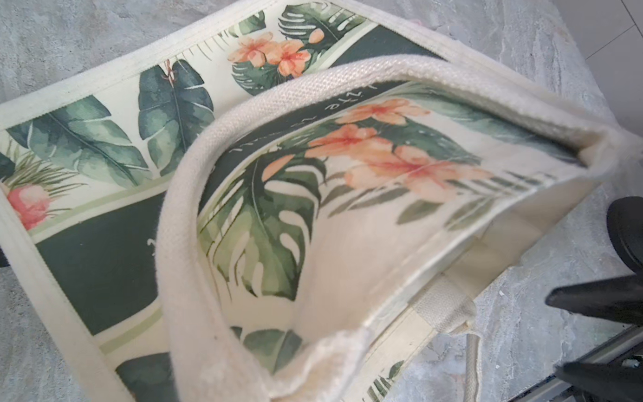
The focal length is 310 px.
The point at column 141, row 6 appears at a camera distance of 35 centimeters.
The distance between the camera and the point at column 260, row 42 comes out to 36 centimeters.
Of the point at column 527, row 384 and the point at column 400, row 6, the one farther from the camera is the point at column 400, row 6.
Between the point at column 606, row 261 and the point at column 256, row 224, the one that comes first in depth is the point at column 256, row 224.
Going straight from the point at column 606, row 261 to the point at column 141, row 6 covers 68 centimeters.
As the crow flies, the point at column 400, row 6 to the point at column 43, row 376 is 59 centimeters.
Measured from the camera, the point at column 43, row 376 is 20 centimeters away.
